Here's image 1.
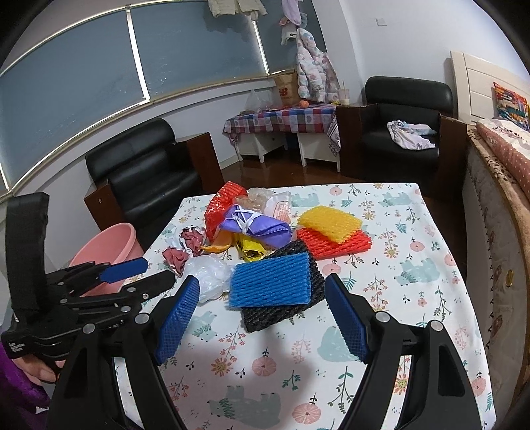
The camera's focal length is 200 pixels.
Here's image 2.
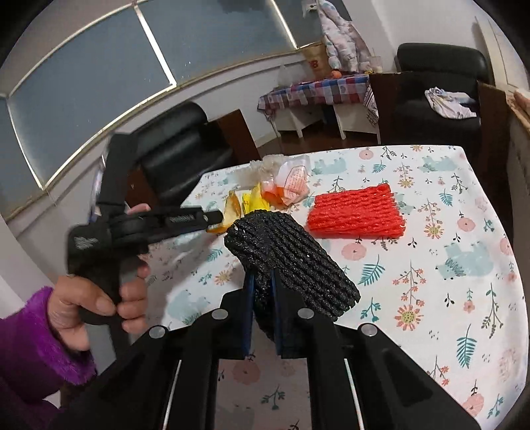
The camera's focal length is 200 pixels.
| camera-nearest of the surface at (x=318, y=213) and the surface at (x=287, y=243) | the surface at (x=287, y=243) |
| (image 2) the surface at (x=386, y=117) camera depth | 3.3 feet |
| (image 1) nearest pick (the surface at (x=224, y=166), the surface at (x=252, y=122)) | the surface at (x=252, y=122) |
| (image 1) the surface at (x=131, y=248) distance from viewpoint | 1.1 feet |
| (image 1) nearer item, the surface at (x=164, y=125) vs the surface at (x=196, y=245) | the surface at (x=196, y=245) |
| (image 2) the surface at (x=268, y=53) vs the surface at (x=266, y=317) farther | the surface at (x=268, y=53) |
